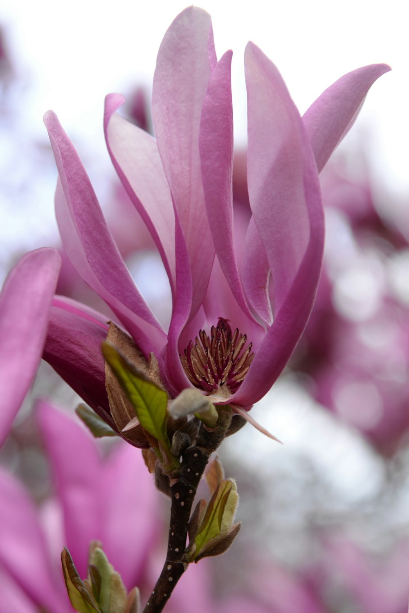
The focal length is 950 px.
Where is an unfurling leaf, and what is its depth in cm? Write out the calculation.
Pixel: (141, 395)
Opposite edges: (105, 342), (175, 467)
Span in pixels = √((175 − 105)² + (467 − 342)²) = 143 px
Real span ≈ 3.2 cm
Distance = focal length × real span / span in pixels = 950 × 3.2 / 143 = 21.3 cm
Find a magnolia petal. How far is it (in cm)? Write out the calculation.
Pixel: (283, 220)
Opposite edges: (254, 46), (266, 391)
Span in pixels = √((266 − 254)² + (391 − 46)²) = 345 px
Real span ≈ 7.9 cm
Distance = focal length × real span / span in pixels = 950 × 7.9 / 345 = 21.8 cm
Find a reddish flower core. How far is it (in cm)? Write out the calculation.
Pixel: (217, 359)
Opposite edges: (191, 382), (245, 334)
Span in pixels = √((245 − 191)² + (382 − 334)²) = 72 px
Real span ≈ 1.8 cm
Distance = focal length × real span / span in pixels = 950 × 1.8 / 72 = 23.8 cm
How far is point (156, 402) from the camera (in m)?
0.211
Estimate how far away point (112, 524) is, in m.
0.307
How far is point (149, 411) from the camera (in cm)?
21.3
